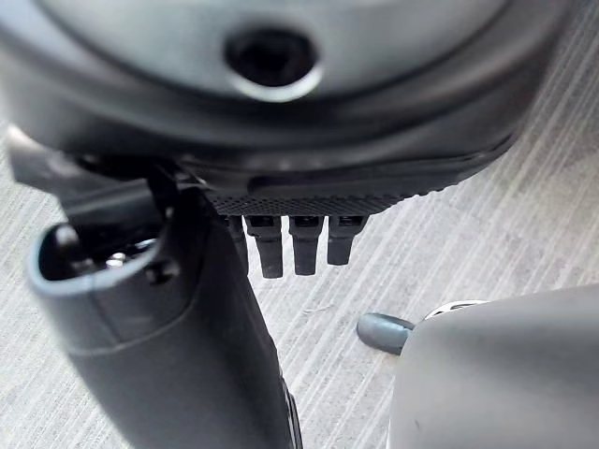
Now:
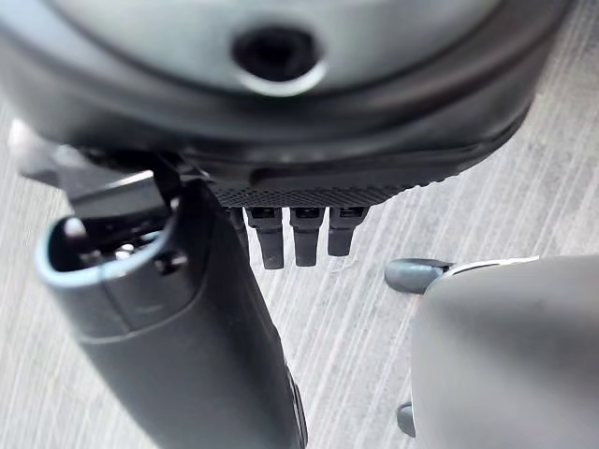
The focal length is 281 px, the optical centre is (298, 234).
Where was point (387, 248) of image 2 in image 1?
[365, 299]
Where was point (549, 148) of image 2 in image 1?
[524, 242]
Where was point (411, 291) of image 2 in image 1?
[380, 347]
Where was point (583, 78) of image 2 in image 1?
[562, 189]
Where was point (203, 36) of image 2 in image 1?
moved
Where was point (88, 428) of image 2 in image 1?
out of view
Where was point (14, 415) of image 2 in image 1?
out of view
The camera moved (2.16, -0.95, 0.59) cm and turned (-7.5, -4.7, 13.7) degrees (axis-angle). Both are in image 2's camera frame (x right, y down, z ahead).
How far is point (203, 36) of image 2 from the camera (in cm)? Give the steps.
Same point in image 1: it moved, so can't triangulate
Estimated depth ≈ 3.9 cm
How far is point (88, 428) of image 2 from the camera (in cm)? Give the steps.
Same point in image 1: out of view, so can't triangulate
Estimated depth ≈ 79.1 cm
